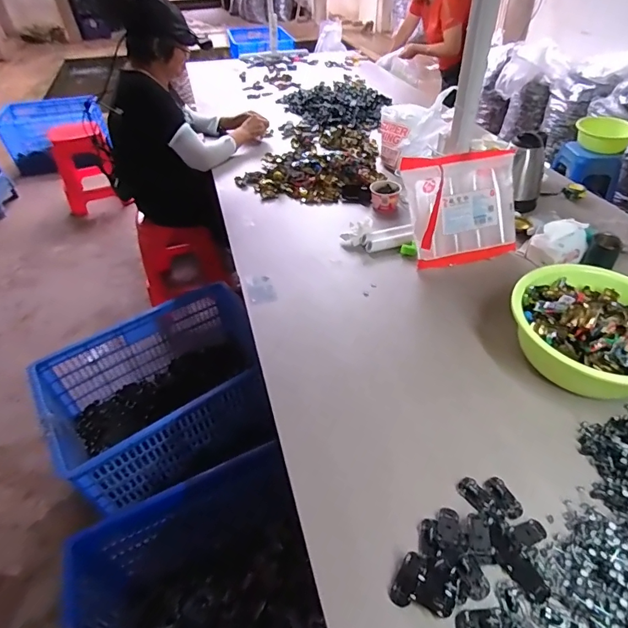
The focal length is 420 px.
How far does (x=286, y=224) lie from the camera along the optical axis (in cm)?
127.9

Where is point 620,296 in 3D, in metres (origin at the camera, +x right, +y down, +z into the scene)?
(0.655, -0.039, 0.850)

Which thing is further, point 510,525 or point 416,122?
point 416,122

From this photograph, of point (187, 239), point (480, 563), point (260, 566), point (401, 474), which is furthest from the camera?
point (187, 239)

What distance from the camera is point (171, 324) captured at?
1.572 metres

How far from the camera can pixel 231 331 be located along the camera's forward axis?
170.4 cm

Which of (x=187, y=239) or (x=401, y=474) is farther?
(x=187, y=239)

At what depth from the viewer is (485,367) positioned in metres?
0.851

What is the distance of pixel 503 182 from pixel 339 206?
507mm

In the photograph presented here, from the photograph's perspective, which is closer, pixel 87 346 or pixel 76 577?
pixel 76 577

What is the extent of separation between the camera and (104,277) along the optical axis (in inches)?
85.44

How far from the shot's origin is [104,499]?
123.1 centimetres

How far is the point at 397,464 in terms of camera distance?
0.730m

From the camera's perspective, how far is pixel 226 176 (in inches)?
58.20

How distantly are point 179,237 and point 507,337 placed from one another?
1693 mm

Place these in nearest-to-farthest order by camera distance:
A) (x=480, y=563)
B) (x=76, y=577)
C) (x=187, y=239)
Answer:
1. (x=480, y=563)
2. (x=76, y=577)
3. (x=187, y=239)

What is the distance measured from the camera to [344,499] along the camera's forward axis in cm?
68.8

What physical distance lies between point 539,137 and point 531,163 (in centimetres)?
7.8

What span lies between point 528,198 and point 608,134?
152.6 cm

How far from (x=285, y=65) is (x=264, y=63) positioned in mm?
150

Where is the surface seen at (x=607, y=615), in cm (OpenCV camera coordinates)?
(38.7, 39.5, 55.0)

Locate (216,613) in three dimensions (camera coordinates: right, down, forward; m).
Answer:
(-0.245, 0.765, 1.151)

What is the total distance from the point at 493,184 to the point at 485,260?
197mm
